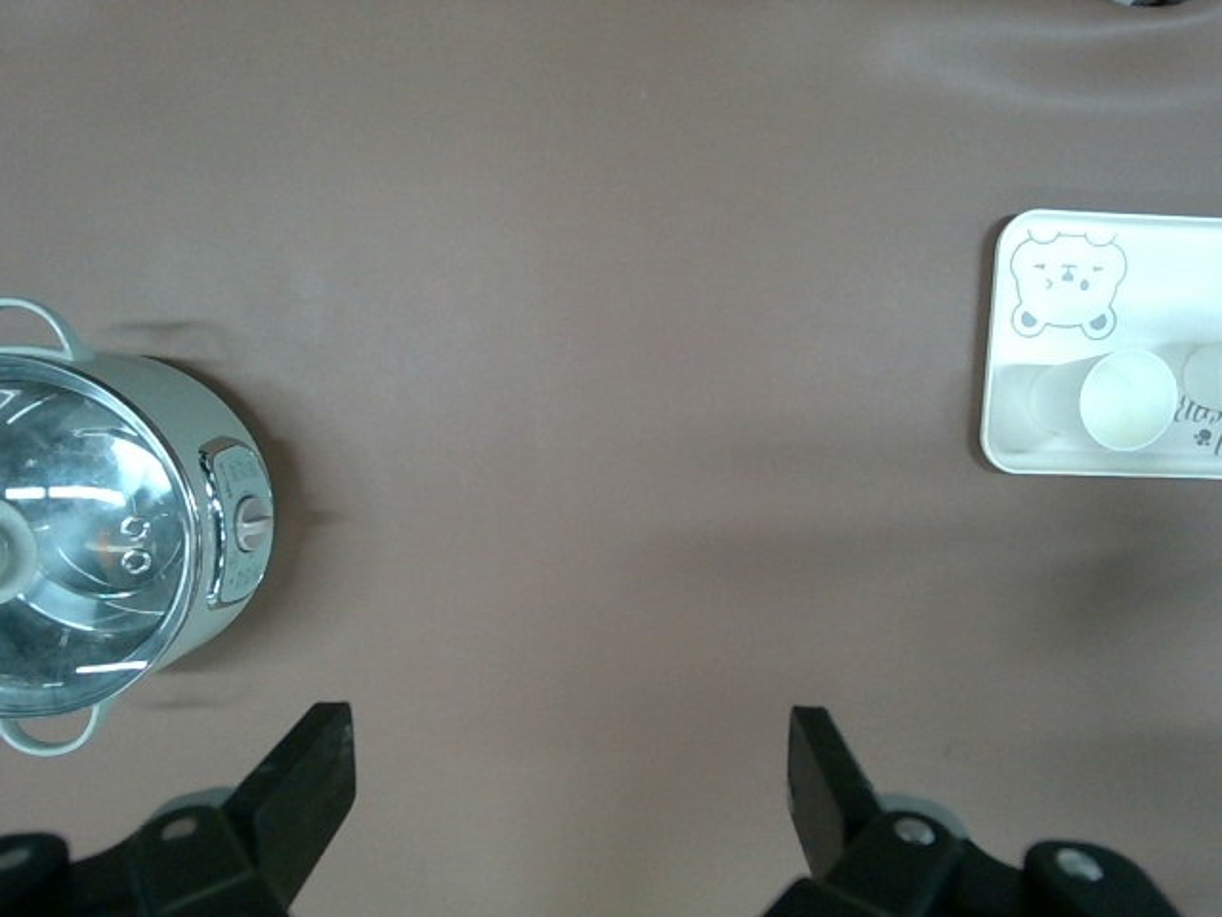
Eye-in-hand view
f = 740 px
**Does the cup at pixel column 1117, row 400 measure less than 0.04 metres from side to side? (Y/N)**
N

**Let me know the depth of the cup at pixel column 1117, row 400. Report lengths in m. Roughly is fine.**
0.55 metres

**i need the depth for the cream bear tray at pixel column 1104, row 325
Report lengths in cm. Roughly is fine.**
63 centimetres

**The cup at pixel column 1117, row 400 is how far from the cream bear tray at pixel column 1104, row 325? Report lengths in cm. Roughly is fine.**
12 centimetres

